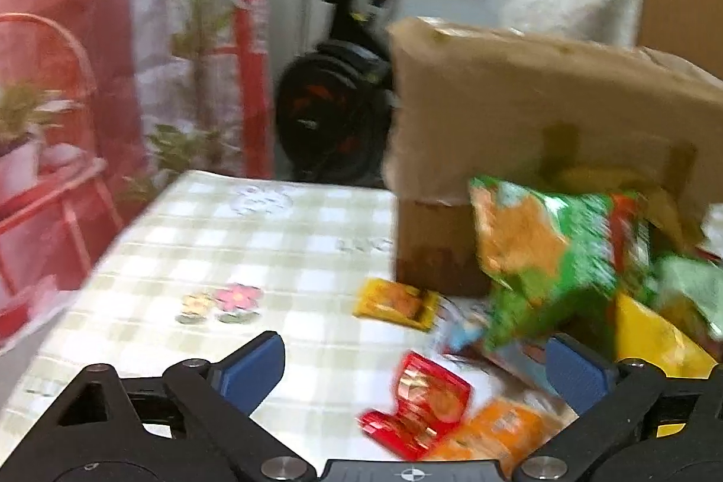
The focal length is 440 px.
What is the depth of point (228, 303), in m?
0.364
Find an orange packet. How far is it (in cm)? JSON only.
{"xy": [506, 429], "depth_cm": 22.5}
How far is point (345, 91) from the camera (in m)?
1.287
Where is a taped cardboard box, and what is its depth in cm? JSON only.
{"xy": [503, 104], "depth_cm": 28.6}
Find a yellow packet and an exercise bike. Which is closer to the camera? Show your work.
Yellow packet: pixel (388, 301), depth ~ 36.3 cm
Exercise bike: pixel (335, 90), depth ~ 130.3 cm
Compare the depths: 36.3 < 130.3
Closer to the camera: yellow packet
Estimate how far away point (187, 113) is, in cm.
90.7
